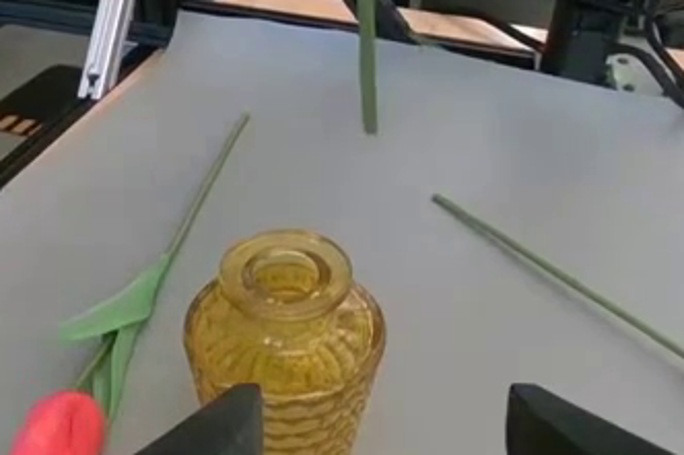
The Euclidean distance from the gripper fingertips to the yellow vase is 11.0 centimeters.
